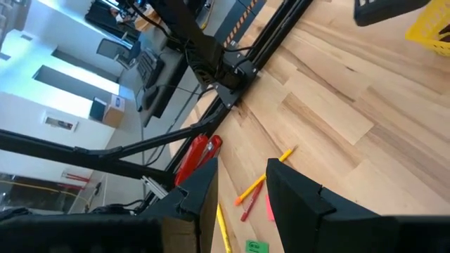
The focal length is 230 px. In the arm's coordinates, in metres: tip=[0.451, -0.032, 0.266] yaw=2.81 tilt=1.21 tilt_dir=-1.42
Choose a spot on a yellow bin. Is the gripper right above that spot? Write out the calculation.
Yellow bin: pixel (433, 20)
Spot straight below the gripper: (424, 236)
Offset right in the picture ≈ 0.117 m
Offset up in the picture ≈ 0.220 m
Picture right, in the arm's axes = (cos(yaw), sin(yaw)) = (cos(2.81), sin(2.81)) = (-0.946, 0.326)
Picture up, in the arm's axes = (-sin(yaw), cos(yaw)) = (-0.326, -0.946)
Move = offset right * picture right + offset up * picture up = 0.117 * (-0.946, 0.326) + 0.220 * (-0.326, -0.946) = (-0.182, -0.170) m
Goal = tip + move = (0.451, -0.032) + (-0.182, -0.170) = (0.269, -0.202) m
Distance to move = sqrt((-0.182)^2 + (-0.170)^2) = 0.249 m
Lined up (within 0.02 m)? 0.249 >= 0.02, so no
